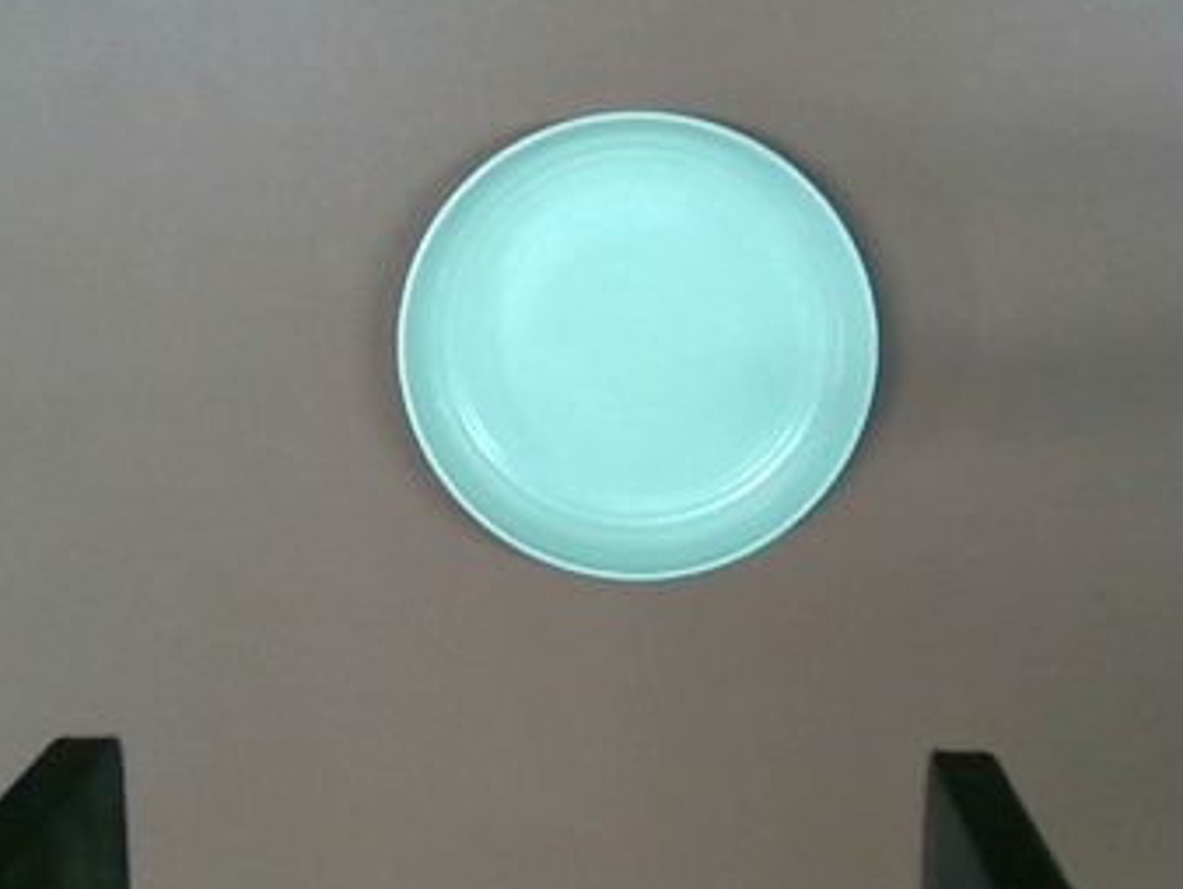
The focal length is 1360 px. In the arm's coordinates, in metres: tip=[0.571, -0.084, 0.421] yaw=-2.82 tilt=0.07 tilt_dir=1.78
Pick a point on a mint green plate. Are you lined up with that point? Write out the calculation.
Mint green plate: pixel (638, 309)
Going straight down, the gripper lands at: (597, 297)
Error right in the image ≈ 0.017 m
Error up in the image ≈ -0.006 m
Image right, in the arm's axes = (cos(yaw), sin(yaw)) = (cos(-2.82), sin(-2.82)) = (-0.949, -0.316)
Image up, in the arm's axes = (-sin(yaw), cos(yaw)) = (0.316, -0.949)
Move = error right × image right + error up × image up = 0.017 × (-0.949, -0.316) + (-0.006) × (0.316, -0.949) = (-0.018, 0.000) m
New position = tip + move = (0.571, -0.084) + (-0.018, 0.000) = (0.553, -0.084) m
Length of the move = √((-0.018)² + 0.000²) = 0.018 m
Lined up (within 0.02 m)? 0.018 < 0.02, so yes
